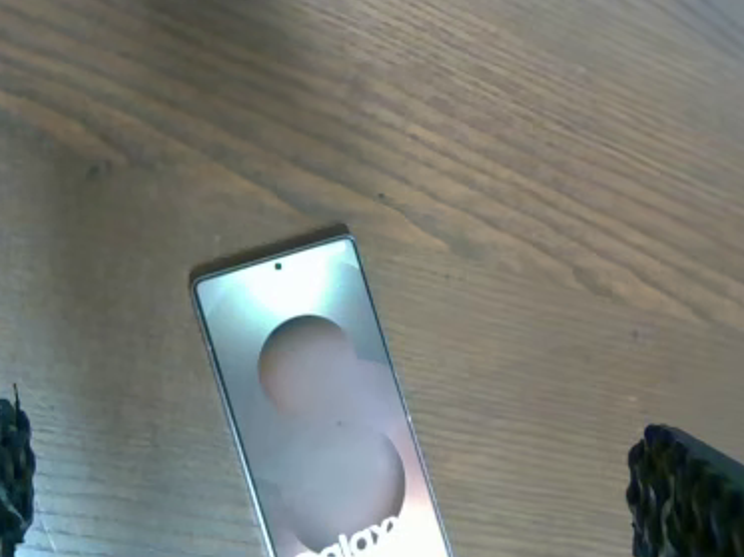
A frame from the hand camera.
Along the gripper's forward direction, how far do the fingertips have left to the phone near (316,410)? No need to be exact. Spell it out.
One hundred fifty millimetres

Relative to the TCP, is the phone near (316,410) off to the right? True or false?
False

